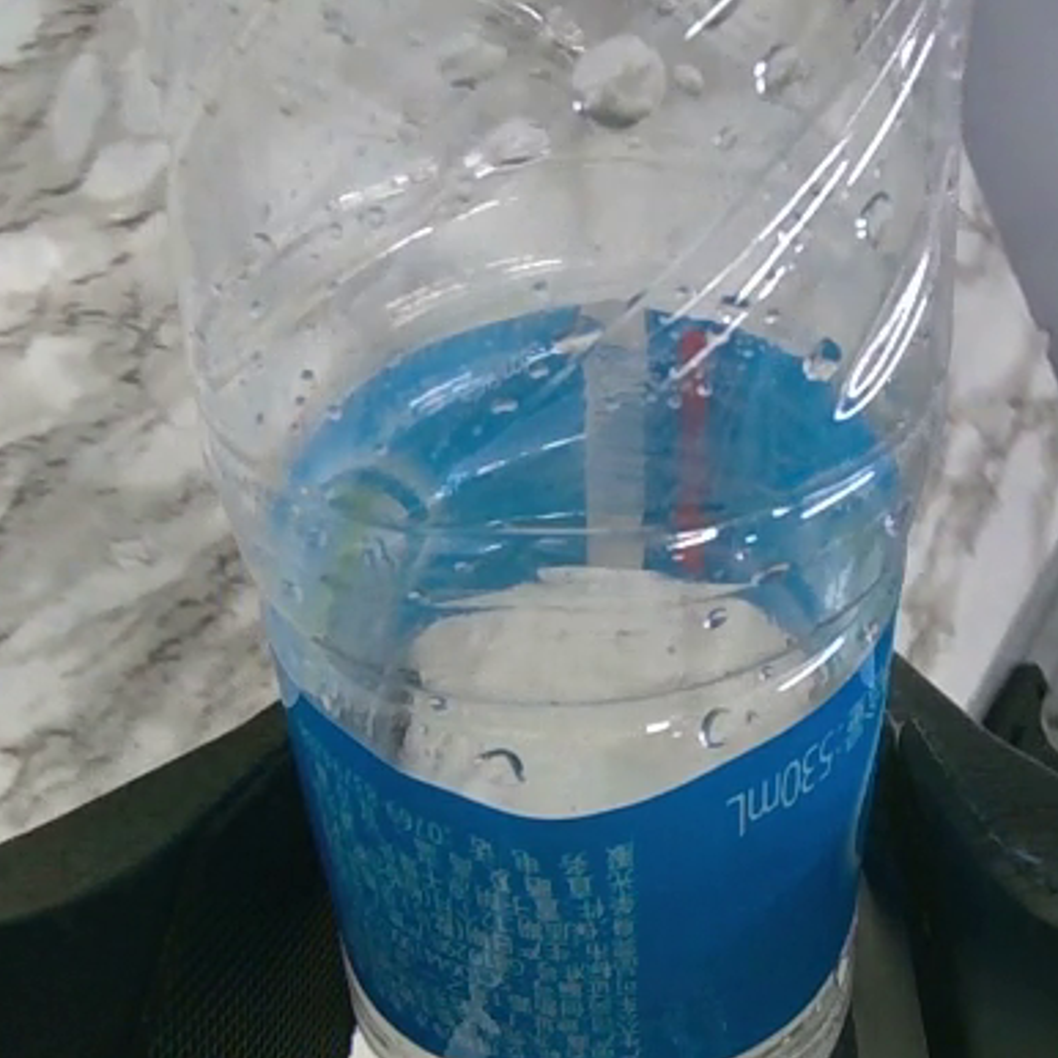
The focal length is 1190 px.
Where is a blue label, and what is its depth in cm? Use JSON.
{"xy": [590, 949], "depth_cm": 8.9}
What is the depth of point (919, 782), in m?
0.097
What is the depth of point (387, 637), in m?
0.083
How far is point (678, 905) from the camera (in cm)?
8.9
